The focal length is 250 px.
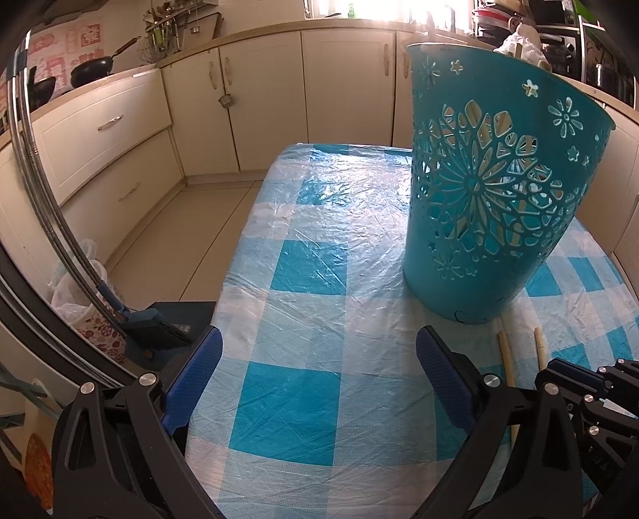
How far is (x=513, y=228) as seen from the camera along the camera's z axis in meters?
0.085

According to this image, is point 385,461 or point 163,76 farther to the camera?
point 163,76

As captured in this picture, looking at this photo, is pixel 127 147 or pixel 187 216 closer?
pixel 127 147

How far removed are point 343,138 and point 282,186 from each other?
839mm

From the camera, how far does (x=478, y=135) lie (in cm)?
7.3

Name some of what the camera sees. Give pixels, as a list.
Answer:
- long counter [191,55]

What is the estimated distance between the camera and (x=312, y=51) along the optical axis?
0.709 meters

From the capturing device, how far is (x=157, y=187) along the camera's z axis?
1.016 metres

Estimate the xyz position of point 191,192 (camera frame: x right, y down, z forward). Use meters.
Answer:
(-0.697, -0.370, 1.199)

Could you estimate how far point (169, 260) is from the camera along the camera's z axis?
0.842m

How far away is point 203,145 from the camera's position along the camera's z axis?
106.2cm

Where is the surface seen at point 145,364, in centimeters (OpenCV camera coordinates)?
(-42.8, 26.0, 45.8)

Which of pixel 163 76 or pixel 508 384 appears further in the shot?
pixel 163 76

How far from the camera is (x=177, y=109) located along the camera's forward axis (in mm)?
904

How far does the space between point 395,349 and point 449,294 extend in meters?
0.048

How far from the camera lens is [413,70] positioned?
88 mm

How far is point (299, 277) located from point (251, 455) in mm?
127

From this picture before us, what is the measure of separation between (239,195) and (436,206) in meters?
1.147
